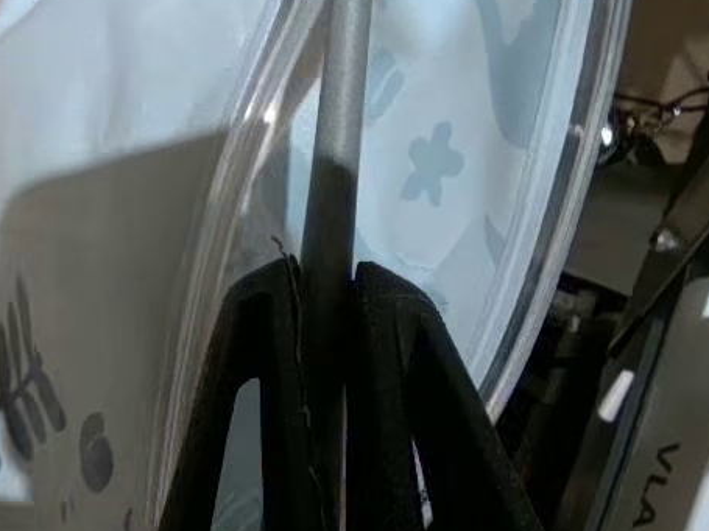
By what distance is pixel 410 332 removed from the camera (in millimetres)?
110

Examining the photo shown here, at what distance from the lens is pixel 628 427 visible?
0.392 m

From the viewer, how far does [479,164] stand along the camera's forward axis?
5.52 inches

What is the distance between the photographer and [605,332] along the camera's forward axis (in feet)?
1.545

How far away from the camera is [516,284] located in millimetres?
137

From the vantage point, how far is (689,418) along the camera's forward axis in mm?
362
